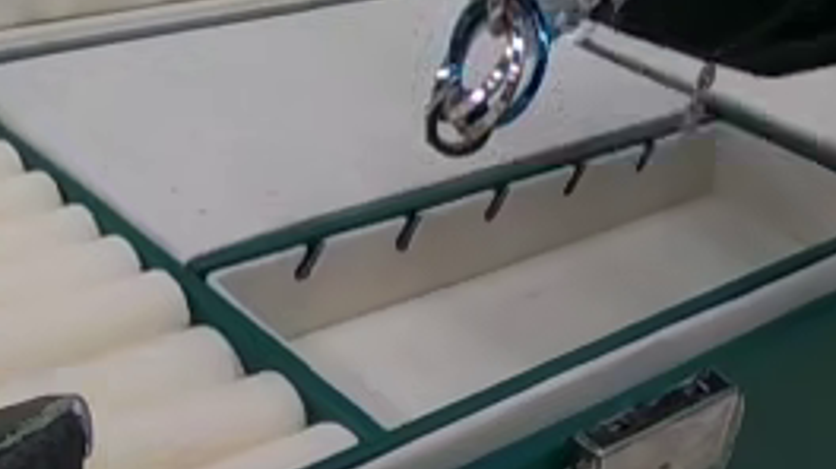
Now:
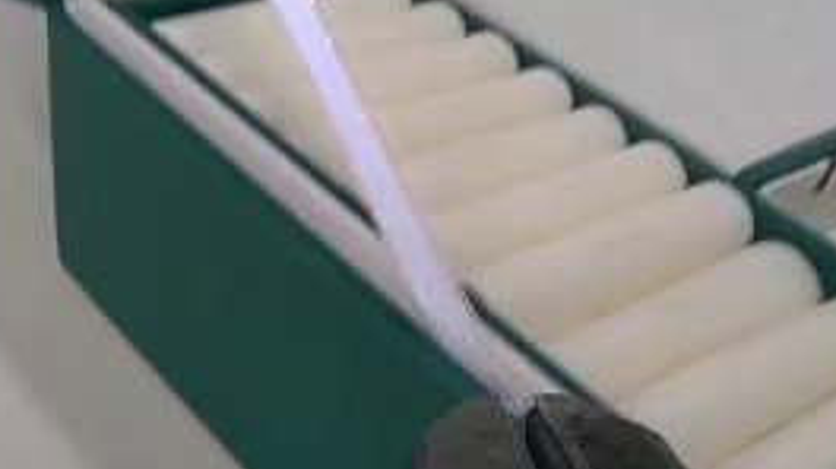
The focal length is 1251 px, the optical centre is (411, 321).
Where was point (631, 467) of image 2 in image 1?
on the gripper
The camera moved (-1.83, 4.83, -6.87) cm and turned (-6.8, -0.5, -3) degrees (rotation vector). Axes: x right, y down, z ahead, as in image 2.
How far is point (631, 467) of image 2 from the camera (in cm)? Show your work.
Same point in image 1: it moves with the camera, so can't triangulate
Estimated depth ≈ 7.8 cm
